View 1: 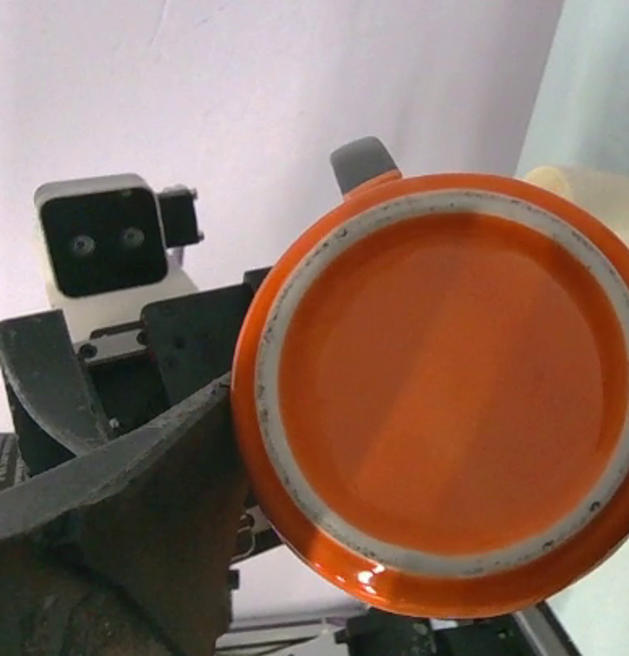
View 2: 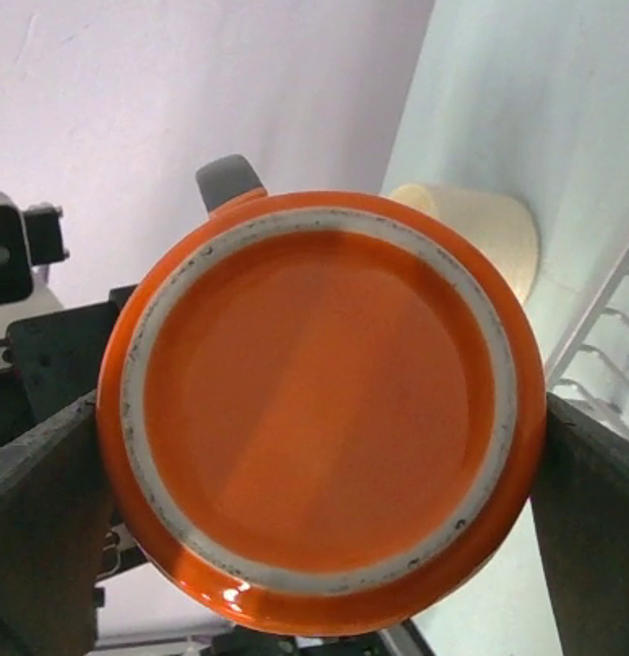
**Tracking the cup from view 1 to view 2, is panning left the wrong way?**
No

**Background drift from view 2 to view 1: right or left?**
Right

